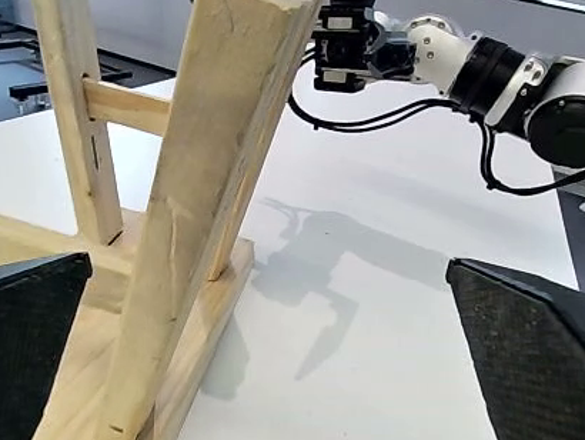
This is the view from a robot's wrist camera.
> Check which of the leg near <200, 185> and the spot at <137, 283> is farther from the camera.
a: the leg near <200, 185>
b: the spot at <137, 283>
b
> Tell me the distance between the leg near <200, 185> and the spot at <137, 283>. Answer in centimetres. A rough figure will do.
5 cm.
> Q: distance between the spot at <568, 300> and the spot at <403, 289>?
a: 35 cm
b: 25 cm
a
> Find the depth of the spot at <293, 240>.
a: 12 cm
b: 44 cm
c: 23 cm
b
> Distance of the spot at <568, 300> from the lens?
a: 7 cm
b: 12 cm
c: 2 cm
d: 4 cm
a
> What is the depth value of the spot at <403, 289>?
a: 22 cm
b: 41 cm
b
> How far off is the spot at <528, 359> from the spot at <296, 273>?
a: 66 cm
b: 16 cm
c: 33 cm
c
